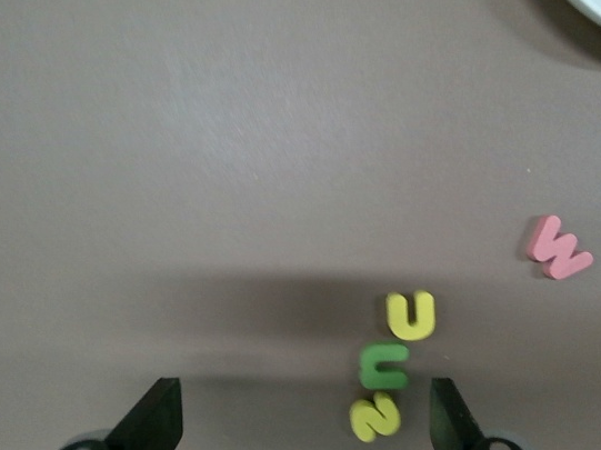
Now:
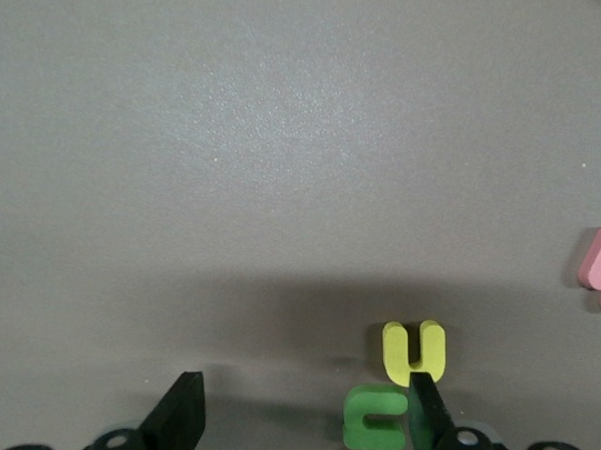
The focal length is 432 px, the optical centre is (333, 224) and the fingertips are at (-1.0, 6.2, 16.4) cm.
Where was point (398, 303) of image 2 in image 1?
[397, 279]
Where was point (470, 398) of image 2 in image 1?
[454, 346]
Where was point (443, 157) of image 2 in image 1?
[424, 165]
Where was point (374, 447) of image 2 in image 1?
[385, 385]
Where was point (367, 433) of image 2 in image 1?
[378, 376]
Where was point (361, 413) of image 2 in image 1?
[373, 361]
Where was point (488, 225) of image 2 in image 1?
[461, 217]
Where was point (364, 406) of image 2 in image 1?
[376, 356]
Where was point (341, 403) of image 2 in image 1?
[357, 355]
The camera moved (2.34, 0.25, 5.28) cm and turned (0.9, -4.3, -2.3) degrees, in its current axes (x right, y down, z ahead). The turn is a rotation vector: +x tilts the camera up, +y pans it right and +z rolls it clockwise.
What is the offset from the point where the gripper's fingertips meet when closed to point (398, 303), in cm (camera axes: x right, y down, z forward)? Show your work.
Match in image 1: (397, 279)
Lens distortion: small
With the camera's turn undone = (397, 279) rotated by (-0.9, 4.3, 2.3) degrees = (428, 290)
Parallax in x = 428 - 398 = 30 px
Pixels from centre = 428 - 333 = 95 px
Depth = (focal length * move right - pixels from centre * move ahead) / parallax = (432 * 2.34 - 95 * 5.28) / 30 = (1010.88 - 501.6) / 30 = 509.28 / 30 = 17.0 cm
Right of the camera = (x - centre x) * depth / focal length = (398 - 333) * 17.0 / 432 = 2.6 cm
Down from the camera = (y - centre y) * depth / focal length = (303 - 224) * 17.0 / 432 = 3.1 cm
From the fingertips = (right, down, depth) - fingertips = (2.6, 3.1, 17.0) - (-1.0, 6.2, 16.4) = (3.6, -3.1, 0.6) cm
Between the fingers? no
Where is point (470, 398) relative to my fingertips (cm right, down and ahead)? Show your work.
Match in image 1: (454, 346)
Lens distortion: small
With the camera's turn undone = (454, 346) rotated by (-0.9, 4.3, 2.3) degrees = (485, 362)
Parallax in y = 362 - 398 = -36 px
Pixels from centre = 362 - 224 = 138 px
Depth = (focal length * move down - pixels from centre * move ahead) / parallax = (432 * 0.25 - 138 * 5.28) / (-36) = (108 - 728.64) / (-36) = -620.64 / (-36) = 17.2 cm
Right of the camera = (x - centre x) * depth / focal length = (470 - 333) * 17.2 / 432 = 5.5 cm
Down from the camera = (y - centre y) * depth / focal length = (398 - 224) * 17.2 / 432 = 6.9 cm
From the fingertips = (right, down, depth) - fingertips = (5.5, 6.9, 17.2) - (-1.0, 6.2, 16.4) = (6.5, 0.7, 0.8) cm
Between the fingers? no
